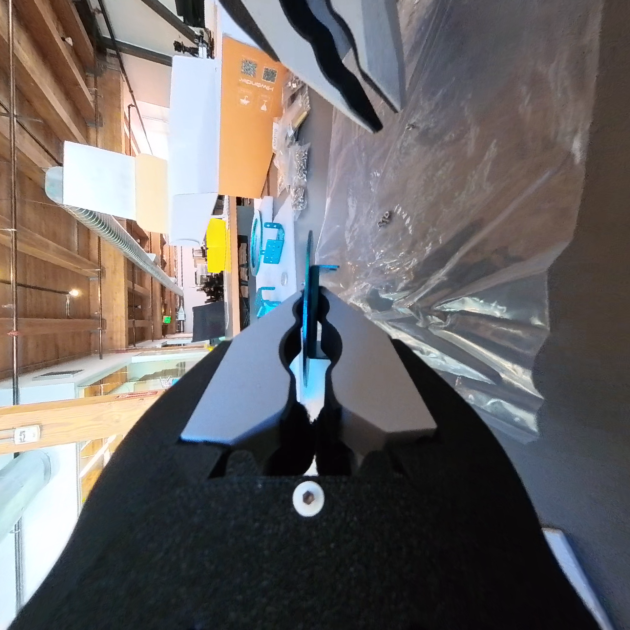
[request] How far off is the desk at (320, 143) from whoever took this picture?
[reply] It's 265 millimeters away.
[request] The bag at (460, 221) — depth?
[reply] Depth: 120 millimeters.
[request] Estimate, in the real 3D scene, the distance from the point at (91, 178) to the desk at (320, 143).
[reply] Around 1206 millimeters, point to point.
[request] Is distance camera to the blue disc at (309, 306) smaller than 60 millimeters? Answer yes or no.
[reply] no
[request] So how far away from us is the point at (91, 178) in this picture?
[reply] The point at (91, 178) sits about 1020 millimeters away.
[request] Give an estimate of the distance between the point at (58, 180) and the blue disc at (309, 306).
[reply] That's roughly 5122 millimeters.
[request] What depth does the camera see the point at (58, 180) at?
[reply] About 3510 millimeters.
[request] Where along the depth axis is the point at (360, 49), counting from the camera?
[reply] Somewhere near 117 millimeters.
